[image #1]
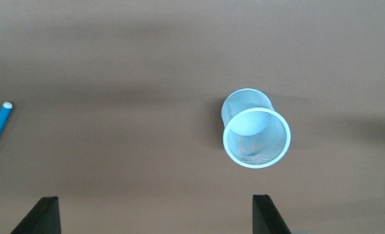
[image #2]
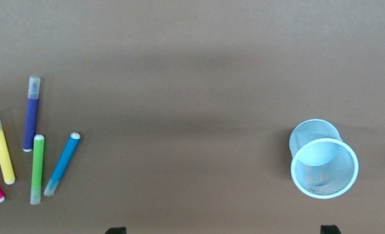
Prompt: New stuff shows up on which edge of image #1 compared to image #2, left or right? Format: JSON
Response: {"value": "right"}

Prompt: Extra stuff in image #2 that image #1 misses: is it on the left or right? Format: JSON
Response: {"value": "left"}

